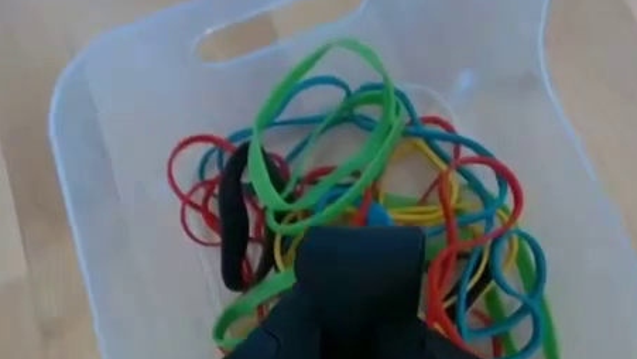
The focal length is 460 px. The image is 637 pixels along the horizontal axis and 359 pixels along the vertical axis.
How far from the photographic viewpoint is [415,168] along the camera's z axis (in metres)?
0.189

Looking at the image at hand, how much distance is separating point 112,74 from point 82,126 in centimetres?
2.8

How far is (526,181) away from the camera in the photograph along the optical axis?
19.1 centimetres

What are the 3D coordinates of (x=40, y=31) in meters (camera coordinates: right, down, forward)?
(-0.138, -0.073, 0.218)

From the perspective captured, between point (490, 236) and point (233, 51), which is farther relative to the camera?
point (233, 51)

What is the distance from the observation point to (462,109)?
20.0 centimetres

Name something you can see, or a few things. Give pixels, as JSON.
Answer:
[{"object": "rubber bands", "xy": [360, 216]}]

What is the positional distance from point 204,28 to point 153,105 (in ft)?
0.142

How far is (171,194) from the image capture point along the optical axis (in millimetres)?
194

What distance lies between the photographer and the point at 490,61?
20.5 centimetres

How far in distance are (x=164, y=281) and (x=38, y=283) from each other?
0.058 metres

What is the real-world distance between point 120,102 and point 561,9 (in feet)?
0.649

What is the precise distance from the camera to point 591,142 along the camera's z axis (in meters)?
0.195

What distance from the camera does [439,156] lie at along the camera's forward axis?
7.15 inches

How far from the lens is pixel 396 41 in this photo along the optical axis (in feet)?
0.687

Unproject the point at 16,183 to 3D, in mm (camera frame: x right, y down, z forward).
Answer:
(-140, 1, 199)

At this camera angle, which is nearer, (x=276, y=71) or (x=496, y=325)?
(x=496, y=325)
